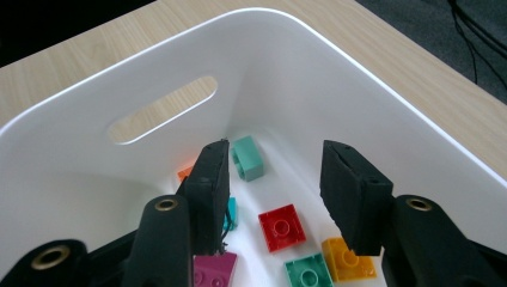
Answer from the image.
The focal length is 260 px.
1. At what distance from the camera does the orange-yellow brick near (343, 258) appear? I need it in centimetres.
20.0 cm.
2. Tell me the distance from the camera to the mint brick near (248, 157). I need it in centimetres.
23.7 cm.
3. how far away is the orange-yellow brick near (343, 258) from the green brick near (310, 270)
I need it in centimetres.
2.8 cm.
4. Compared to 6 cm, is the red brick near (283, 229) wider?
No.
5. How far should the jaws open to grab the mint brick near (248, 157)? I need it in centimetres.
2.7 cm.
6. how far away is the magenta brick near (213, 269) from the camera in this shot
I need it in centimetres.
19.5 cm.
